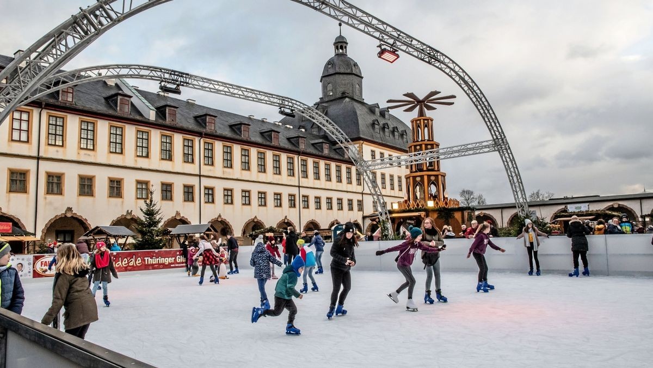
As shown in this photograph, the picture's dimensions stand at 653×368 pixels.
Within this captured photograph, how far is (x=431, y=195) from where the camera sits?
3456cm

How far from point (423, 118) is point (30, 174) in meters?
25.7

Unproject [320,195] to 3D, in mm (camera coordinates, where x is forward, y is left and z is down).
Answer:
(52656, 651, 1188)

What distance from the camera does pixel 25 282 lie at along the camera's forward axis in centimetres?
2206

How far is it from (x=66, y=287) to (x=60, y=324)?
3.74m

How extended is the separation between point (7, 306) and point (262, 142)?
41427 millimetres

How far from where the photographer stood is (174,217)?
126 ft

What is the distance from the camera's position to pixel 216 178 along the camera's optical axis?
42.2 m

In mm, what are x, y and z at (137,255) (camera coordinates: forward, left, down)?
(26297, 9818, 3729)

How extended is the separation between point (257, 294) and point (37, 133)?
2444 centimetres

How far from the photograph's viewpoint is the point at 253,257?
10547 millimetres

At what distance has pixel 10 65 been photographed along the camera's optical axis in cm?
1333

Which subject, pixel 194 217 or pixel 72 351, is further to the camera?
pixel 194 217

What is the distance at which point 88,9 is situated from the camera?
44.2 ft

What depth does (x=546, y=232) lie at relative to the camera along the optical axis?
907 inches

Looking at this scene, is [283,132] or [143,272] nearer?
[143,272]

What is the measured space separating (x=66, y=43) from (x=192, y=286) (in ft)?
28.5

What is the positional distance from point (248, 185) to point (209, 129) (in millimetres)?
5947

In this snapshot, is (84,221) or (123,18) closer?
(123,18)

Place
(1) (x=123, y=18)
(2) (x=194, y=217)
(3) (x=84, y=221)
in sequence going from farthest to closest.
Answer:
(2) (x=194, y=217) → (3) (x=84, y=221) → (1) (x=123, y=18)

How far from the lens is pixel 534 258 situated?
57.9 ft

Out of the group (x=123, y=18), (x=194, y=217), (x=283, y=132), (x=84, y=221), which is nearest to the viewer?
(x=123, y=18)

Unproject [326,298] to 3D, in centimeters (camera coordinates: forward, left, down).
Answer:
(1290, -1, 291)
